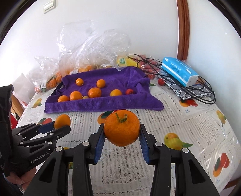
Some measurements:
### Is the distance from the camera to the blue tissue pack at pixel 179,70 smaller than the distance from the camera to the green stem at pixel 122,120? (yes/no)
no

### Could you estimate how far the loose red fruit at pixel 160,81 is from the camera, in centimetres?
32.2

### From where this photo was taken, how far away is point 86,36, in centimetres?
30.0

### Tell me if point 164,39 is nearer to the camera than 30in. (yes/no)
yes

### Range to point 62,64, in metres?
0.309

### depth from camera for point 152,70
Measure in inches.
14.1

